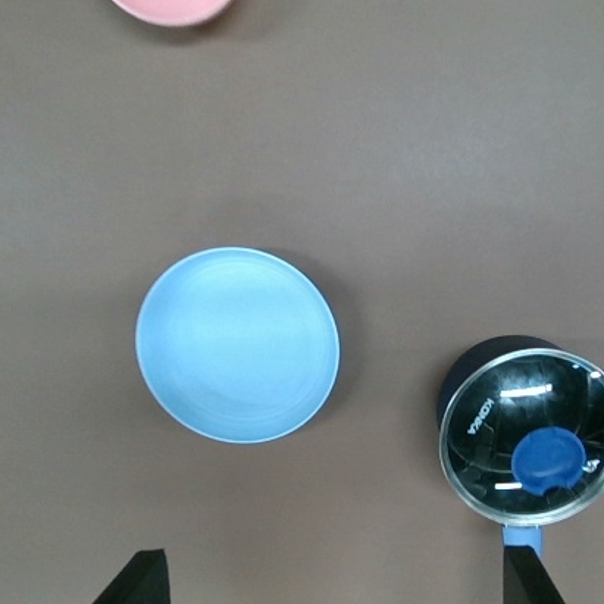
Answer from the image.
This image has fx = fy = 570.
how much to move the arm left or right and up or down so it lines up with the blue plate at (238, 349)
(Unit: cm)
Answer:
12.4 to the left / 1.2 up
From the tips of the fingers, how far forward along the approach axis is the blue plate, in cm? Number only.
Answer:
42.6
